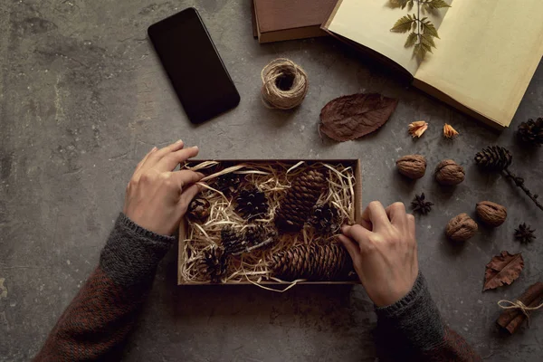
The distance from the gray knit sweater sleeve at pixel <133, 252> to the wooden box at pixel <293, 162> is 0.244m.
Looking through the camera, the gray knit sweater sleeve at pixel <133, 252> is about 0.864m away.
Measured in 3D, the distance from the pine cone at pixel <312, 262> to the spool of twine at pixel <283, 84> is 0.272m.
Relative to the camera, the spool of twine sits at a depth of 0.996m.
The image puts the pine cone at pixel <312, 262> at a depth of 0.894m.
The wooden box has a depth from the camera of 0.925m.
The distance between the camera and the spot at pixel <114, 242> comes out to 0.876m.
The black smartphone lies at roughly 1.007m from the camera.
